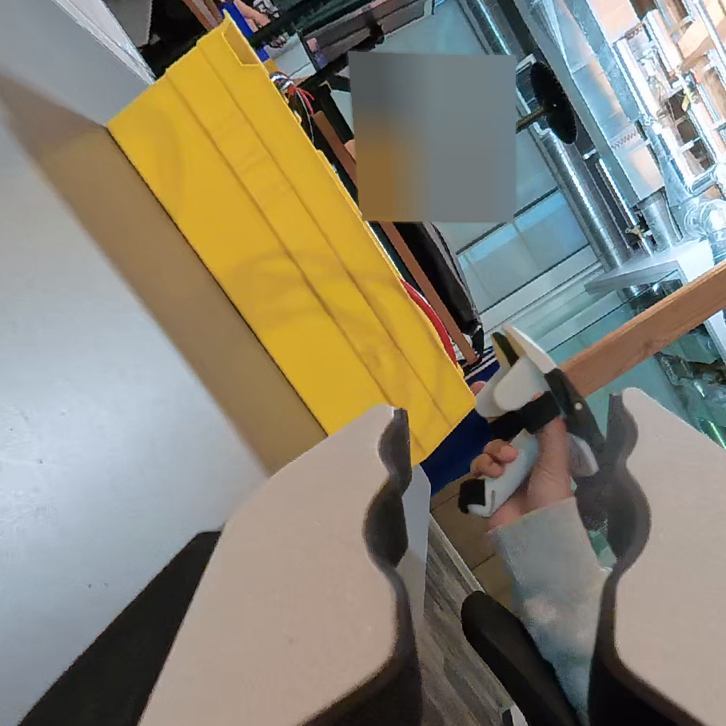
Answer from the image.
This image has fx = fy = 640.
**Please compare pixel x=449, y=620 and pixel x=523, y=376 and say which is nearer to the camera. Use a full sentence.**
Between pixel x=523, y=376 and pixel x=449, y=620, the nearer to the camera turns out to be pixel x=523, y=376.

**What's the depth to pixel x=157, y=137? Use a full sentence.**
Along the camera's viewing axis, pixel x=157, y=137 is 466 millimeters out.

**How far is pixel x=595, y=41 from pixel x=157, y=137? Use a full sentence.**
The straight-line distance between pixel x=595, y=41 and pixel x=157, y=137 is 5084 millimeters.

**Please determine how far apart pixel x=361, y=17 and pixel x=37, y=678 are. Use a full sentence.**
distance from pixel x=361, y=17 to pixel x=37, y=678 is roughly 1605 millimeters

